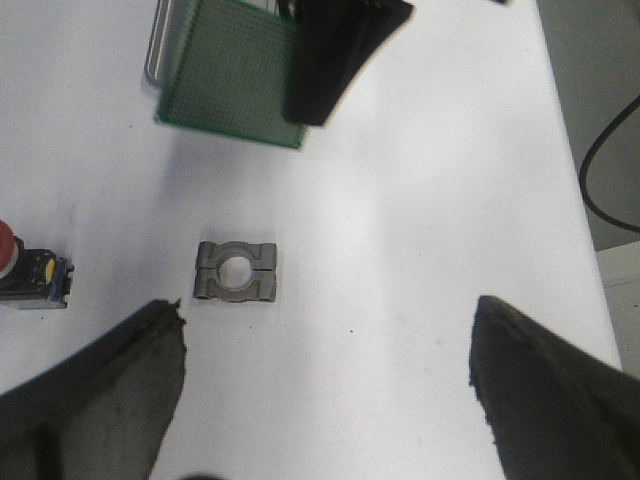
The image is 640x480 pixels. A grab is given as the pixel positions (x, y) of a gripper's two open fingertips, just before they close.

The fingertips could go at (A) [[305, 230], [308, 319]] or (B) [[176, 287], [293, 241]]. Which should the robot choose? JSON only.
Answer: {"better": "B", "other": "misses"}

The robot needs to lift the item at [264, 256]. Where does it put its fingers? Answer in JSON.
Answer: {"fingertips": [[233, 319], [240, 230]]}

